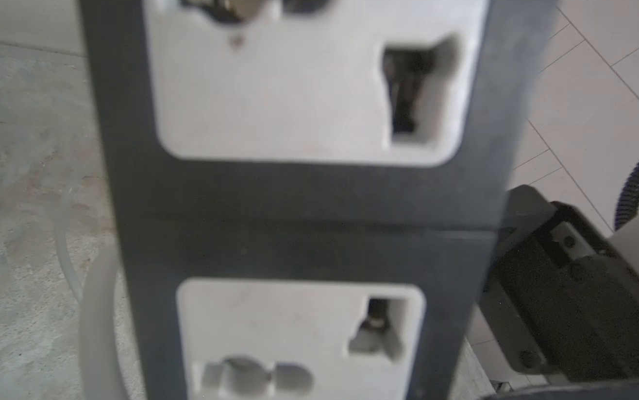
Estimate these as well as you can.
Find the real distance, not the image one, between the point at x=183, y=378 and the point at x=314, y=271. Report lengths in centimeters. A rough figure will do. 3
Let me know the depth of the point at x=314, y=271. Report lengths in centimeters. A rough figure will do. 6
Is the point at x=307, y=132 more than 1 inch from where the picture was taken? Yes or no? Yes.
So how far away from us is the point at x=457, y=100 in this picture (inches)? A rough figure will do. 2
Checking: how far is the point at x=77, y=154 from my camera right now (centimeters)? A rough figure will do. 35
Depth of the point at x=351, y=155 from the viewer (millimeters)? 51
